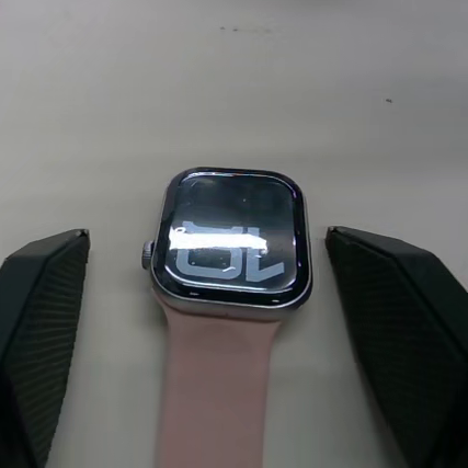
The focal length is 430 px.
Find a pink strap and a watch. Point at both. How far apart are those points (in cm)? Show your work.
Pink strap: at (215, 394), depth ≈ 8.5 cm
Watch: at (227, 260), depth ≈ 8.5 cm
Offset across the image ≈ 2.7 cm
Depth offset = 8.5 - 8.5 = 0.0 cm
Distance = sqrt(offset across the image^2 + depth offset^2) = sqrt(2.7^2 + 0.0^2) = 2.7 cm
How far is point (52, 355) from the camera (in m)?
0.071
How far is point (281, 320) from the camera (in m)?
0.082
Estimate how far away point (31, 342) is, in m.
0.063
